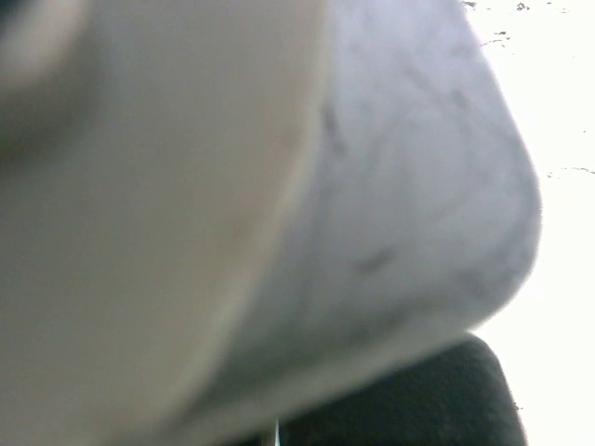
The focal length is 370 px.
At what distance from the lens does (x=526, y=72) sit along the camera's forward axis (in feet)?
0.449

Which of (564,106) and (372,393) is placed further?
(564,106)

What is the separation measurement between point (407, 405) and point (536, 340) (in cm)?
13.6

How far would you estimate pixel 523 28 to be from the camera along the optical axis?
0.450 feet

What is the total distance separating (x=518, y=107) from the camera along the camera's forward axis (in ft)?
0.453

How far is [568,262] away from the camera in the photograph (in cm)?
13.2

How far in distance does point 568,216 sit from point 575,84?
0.048 metres

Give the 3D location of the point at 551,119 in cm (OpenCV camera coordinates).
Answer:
(9.3, -3.9, 13.3)

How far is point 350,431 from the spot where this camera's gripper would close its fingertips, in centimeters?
12.1

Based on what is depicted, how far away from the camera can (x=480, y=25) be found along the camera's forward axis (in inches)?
5.66

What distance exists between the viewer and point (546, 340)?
134 millimetres

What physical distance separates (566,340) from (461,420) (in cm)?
13.6

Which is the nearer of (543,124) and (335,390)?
(335,390)

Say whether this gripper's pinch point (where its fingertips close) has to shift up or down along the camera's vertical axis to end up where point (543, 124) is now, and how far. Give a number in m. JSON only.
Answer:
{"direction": "up", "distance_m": 0.057}

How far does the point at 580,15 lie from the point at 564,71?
2.0cm

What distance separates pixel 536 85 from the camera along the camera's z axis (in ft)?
0.444

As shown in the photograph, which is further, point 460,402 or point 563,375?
point 563,375

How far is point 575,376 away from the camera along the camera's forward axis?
0.131m

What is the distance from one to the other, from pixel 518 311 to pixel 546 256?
2.3cm

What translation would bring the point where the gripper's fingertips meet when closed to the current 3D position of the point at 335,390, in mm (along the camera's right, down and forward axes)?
(9, -6, -119)

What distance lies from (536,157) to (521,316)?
0.199 feet

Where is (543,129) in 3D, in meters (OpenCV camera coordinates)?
(0.091, -0.036, 0.135)

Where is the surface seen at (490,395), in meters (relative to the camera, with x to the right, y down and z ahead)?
(0.016, 0.014, 0.030)

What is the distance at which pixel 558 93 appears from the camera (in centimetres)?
13.3
